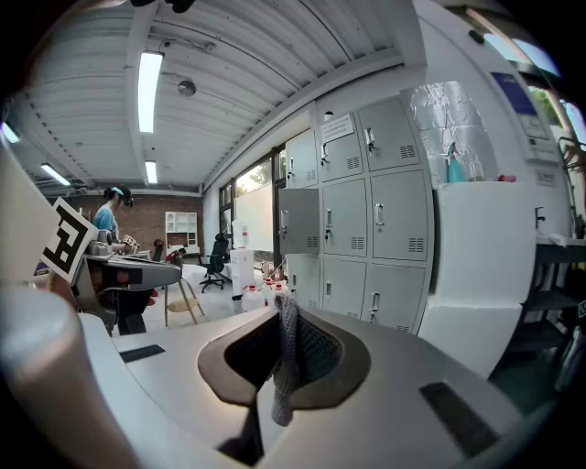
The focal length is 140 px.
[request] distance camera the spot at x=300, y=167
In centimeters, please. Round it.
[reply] roughly 97 cm
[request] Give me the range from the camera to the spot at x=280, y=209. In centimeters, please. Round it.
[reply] roughly 86 cm
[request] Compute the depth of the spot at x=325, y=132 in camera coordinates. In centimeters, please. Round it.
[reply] roughly 81 cm
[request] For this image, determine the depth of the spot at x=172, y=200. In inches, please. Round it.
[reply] roughly 130 in
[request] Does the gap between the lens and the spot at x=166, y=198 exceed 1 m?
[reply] yep
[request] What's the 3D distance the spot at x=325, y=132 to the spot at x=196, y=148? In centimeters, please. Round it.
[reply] roughly 275 cm
